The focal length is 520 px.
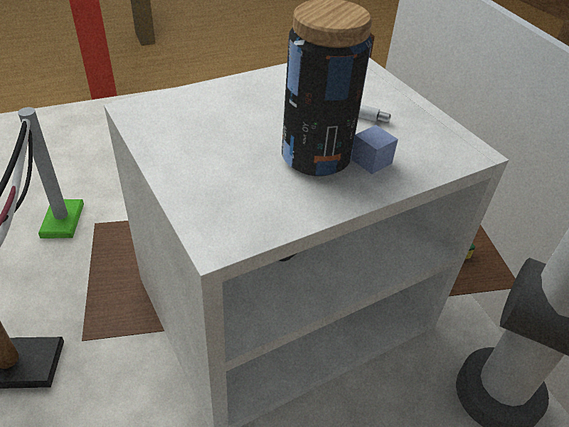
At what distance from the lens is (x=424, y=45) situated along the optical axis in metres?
1.215

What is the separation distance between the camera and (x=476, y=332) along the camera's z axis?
2.414 ft

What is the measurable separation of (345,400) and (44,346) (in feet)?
1.283

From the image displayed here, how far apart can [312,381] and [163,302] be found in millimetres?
210

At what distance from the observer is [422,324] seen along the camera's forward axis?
71.7 cm

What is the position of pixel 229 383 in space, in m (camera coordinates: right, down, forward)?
(-0.068, 0.209, 0.638)

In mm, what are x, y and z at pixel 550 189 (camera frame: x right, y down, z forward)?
(497, -44, 965)

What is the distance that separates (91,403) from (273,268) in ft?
0.923

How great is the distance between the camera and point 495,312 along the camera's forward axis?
1192 mm

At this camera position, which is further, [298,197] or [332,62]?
[298,197]

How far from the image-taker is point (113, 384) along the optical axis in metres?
0.649

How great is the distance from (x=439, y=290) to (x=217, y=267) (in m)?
0.373

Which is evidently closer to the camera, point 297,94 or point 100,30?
point 297,94

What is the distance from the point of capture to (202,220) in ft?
1.457

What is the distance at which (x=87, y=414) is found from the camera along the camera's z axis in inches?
24.40

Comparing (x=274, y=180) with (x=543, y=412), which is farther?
(x=543, y=412)

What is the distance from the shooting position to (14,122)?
1.044 metres
